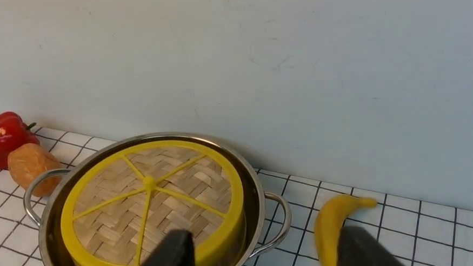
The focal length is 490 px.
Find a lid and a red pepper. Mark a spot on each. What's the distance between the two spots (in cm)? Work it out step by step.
Lid: at (164, 186), depth ≈ 60.0 cm
Red pepper: at (3, 134), depth ≈ 76.1 cm
Difference across the image ≈ 28.3 cm
Depth difference = 76.1 − 60.0 = 16.1 cm
Distance = √(difference across the image² + depth difference²) = √(28.3² + 16.1²) = 32.6 cm
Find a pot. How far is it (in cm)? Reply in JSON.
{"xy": [58, 263], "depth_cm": 58.8}
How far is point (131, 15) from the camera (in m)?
0.638
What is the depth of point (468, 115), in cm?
58.9
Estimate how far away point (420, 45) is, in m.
0.546
